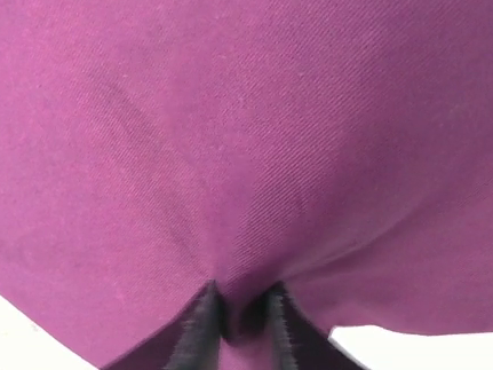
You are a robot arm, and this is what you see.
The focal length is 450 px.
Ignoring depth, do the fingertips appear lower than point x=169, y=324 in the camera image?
no
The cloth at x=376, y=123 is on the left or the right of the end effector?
right
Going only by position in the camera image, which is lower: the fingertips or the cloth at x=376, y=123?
the fingertips
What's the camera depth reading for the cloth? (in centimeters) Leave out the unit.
10.8
